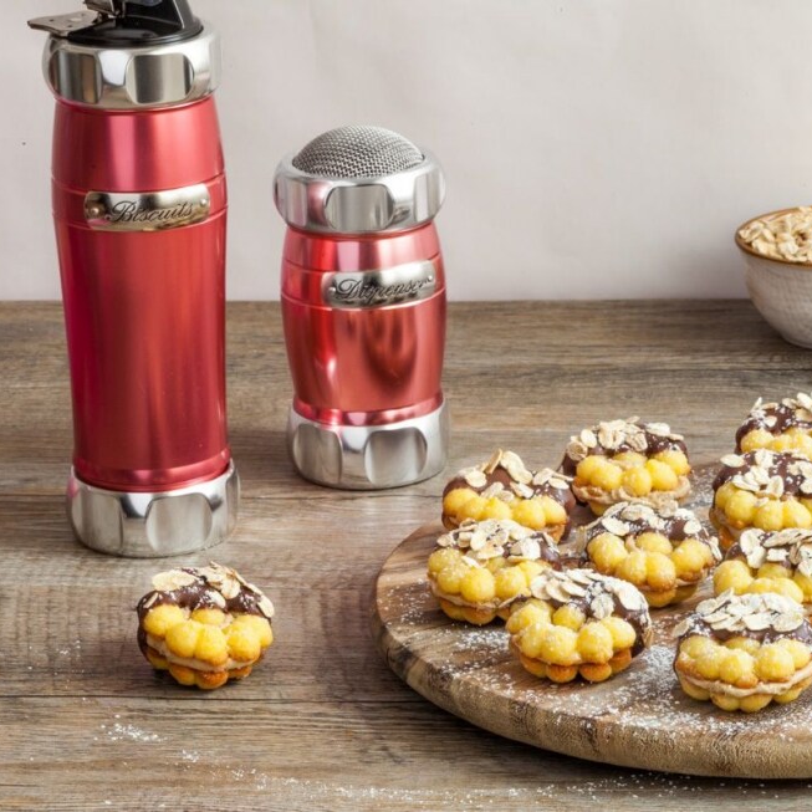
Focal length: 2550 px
> Compute the norm of the vector from the chocolate-dipped cookie near x=746, y=650 to the point at x=132, y=362.
[A] 41.6 centimeters
[B] 26.0 centimeters
[C] 66.6 centimeters
B
> Compute the norm of the vector from the chrome lid near x=358, y=183 to the red anodized cylinder near x=143, y=299.
[A] 18.7 centimeters
[B] 10.5 centimeters
B
> Compute the norm of the vector from the point at x=412, y=351 to the point at x=132, y=524.
[A] 9.3 centimeters
[B] 13.6 centimeters
B
> Figure out whether the chrome lid near x=358, y=183 or the chocolate-dipped cookie near x=746, y=650 is nearer the camera.
[A] the chrome lid
[B] the chocolate-dipped cookie
B
